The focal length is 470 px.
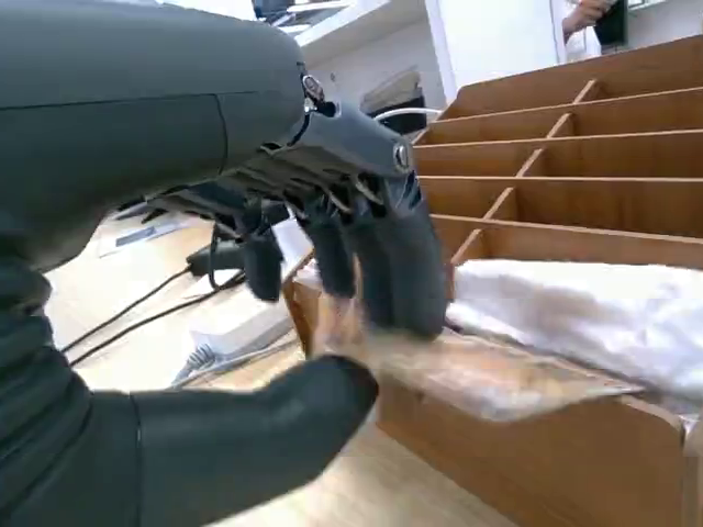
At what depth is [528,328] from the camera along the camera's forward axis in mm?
136

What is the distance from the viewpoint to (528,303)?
0.14 m

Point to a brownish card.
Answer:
[501,376]

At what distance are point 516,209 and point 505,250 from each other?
2.7 centimetres

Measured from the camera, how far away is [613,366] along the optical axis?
0.378 ft

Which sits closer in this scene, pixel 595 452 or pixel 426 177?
pixel 595 452

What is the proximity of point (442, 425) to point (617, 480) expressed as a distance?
0.07 m

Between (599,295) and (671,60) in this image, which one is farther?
(671,60)

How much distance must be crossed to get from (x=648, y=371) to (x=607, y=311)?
18mm

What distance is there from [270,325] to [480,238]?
196 mm

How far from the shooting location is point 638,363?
0.11 m

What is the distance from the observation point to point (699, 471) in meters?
0.10

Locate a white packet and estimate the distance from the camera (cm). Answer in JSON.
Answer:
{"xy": [614, 317], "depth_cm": 11.9}

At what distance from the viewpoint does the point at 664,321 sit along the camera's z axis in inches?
4.41

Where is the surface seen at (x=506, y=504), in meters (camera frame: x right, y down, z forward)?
(0.055, 0.084, 0.160)

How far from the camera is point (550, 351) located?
0.13 m

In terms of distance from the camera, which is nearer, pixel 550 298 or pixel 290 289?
pixel 550 298

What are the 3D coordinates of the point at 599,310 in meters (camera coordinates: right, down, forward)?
(0.066, 0.012, 0.122)

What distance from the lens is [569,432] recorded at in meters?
0.12
